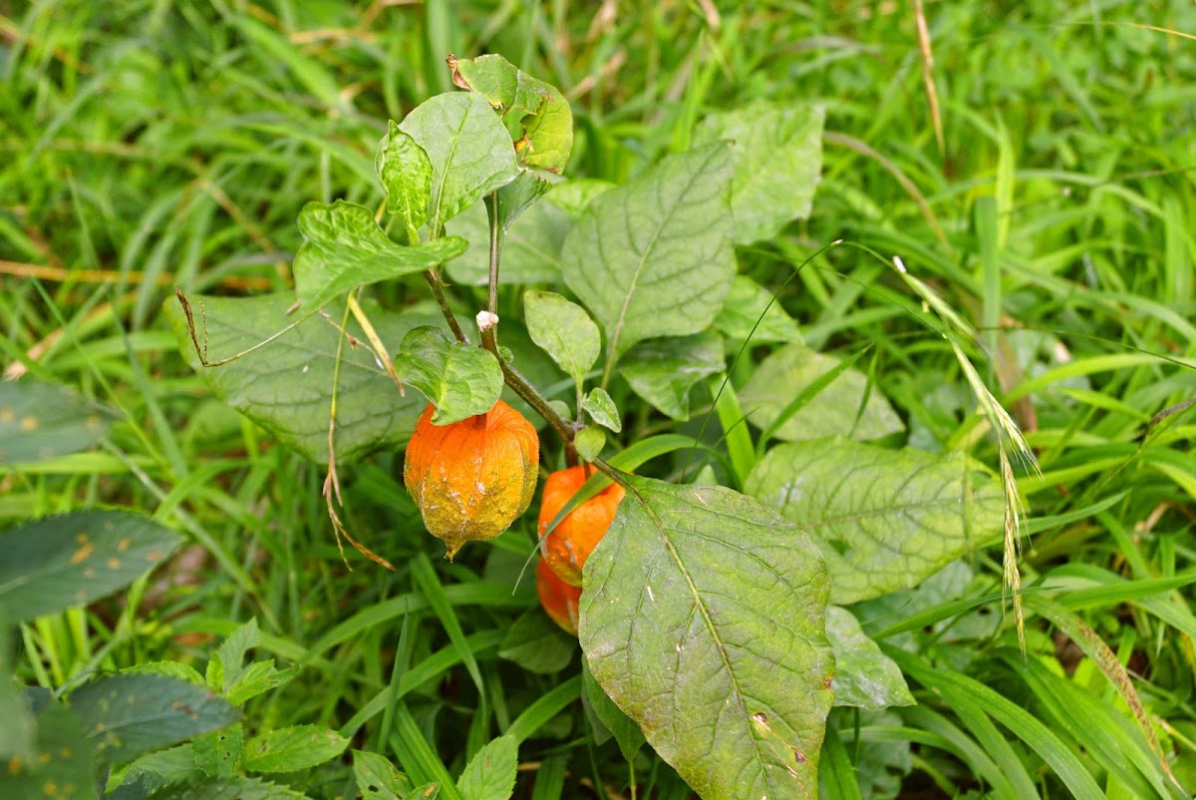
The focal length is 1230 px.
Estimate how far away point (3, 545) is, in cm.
32.2
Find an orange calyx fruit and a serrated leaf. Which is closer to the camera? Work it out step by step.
Orange calyx fruit: at (471, 473), depth ≈ 38.7 cm
Serrated leaf: at (301, 375), depth ≈ 45.2 cm
Comparison: 38.7 < 45.2
Closer to the camera: orange calyx fruit
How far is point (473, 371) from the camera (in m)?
0.38
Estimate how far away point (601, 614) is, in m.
0.40
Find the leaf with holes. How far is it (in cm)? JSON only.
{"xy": [879, 509], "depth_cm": 46.7}
